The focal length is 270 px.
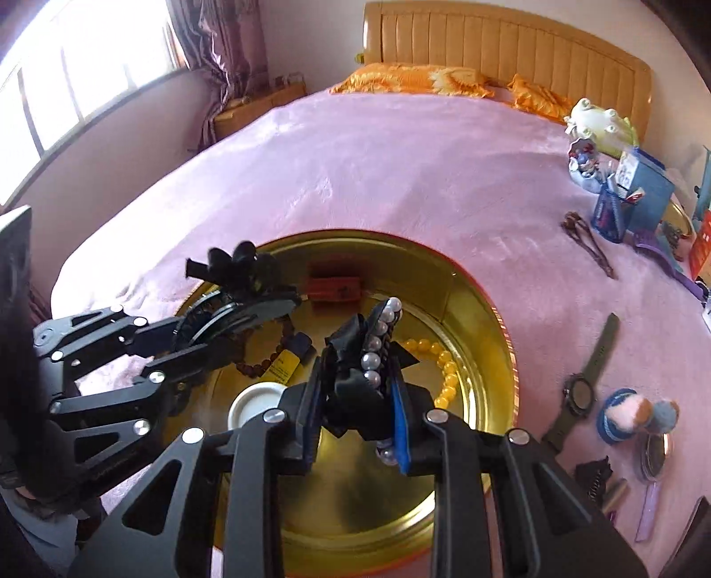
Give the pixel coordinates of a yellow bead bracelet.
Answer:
(445, 369)

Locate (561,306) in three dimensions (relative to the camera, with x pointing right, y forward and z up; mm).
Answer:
(244, 260, -12)

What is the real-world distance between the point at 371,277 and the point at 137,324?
214mm

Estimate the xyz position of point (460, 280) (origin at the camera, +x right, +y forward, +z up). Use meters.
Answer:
(0.080, 0.204, 0.012)

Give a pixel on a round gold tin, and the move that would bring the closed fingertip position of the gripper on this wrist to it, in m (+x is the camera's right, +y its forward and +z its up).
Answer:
[485,356], offset (0.097, 0.063, -0.010)

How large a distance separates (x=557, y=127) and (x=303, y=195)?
41.03 inches

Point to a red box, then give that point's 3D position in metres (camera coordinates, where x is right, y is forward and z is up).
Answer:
(333, 287), at (-0.025, 0.276, 0.009)

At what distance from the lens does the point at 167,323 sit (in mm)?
126

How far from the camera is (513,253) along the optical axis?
31.3cm

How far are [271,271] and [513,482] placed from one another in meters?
0.135

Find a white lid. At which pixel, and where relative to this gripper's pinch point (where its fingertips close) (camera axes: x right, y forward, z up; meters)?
(253, 407), offset (-0.073, 0.036, -0.040)

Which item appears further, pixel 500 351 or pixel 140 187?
pixel 140 187

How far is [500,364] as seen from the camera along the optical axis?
16.4cm

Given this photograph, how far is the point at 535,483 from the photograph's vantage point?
0.044 meters

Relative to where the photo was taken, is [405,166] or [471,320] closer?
[471,320]

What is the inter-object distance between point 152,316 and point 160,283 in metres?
0.070

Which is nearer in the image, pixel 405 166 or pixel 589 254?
pixel 589 254

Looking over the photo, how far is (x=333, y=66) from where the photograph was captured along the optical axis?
1499mm

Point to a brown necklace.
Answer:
[587,247]

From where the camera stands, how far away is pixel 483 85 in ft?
2.922

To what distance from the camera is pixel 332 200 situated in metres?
0.419

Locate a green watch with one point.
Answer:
[587,387]

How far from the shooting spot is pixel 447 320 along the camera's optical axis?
24.5cm
